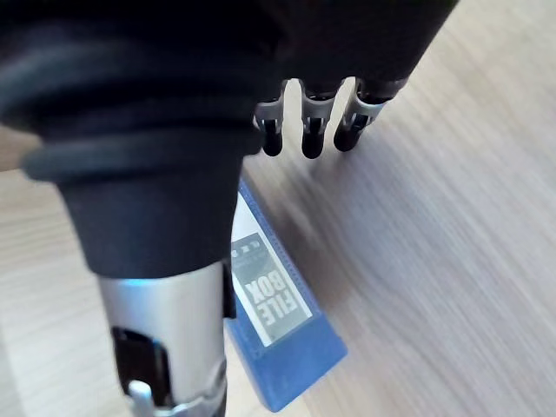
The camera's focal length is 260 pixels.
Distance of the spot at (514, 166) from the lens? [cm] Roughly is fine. 10 centimetres
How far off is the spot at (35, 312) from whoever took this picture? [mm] 251 millimetres
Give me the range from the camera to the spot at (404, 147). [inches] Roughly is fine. 5 inches
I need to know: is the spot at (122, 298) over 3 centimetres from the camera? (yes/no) Yes
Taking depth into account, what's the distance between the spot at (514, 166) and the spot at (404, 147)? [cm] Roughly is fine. 5 centimetres
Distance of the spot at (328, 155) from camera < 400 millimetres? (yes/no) Yes
